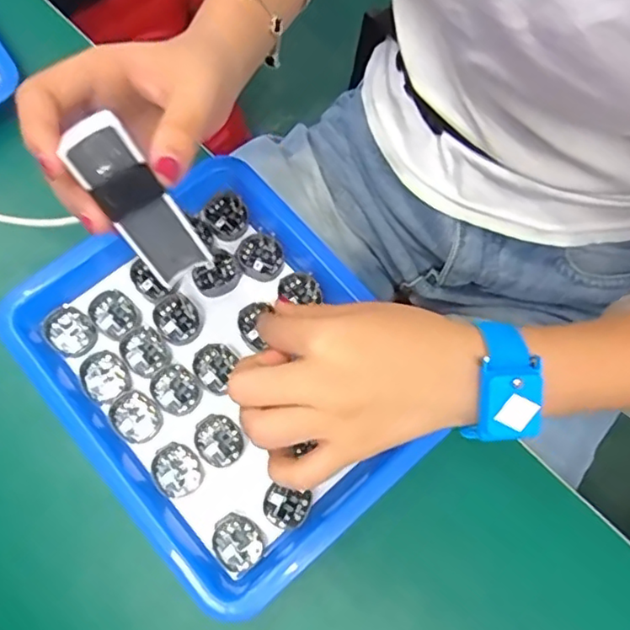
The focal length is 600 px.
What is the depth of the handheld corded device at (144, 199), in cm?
26.8
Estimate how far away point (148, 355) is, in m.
0.345
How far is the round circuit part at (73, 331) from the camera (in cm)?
35.0
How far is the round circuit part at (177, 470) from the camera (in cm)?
32.7
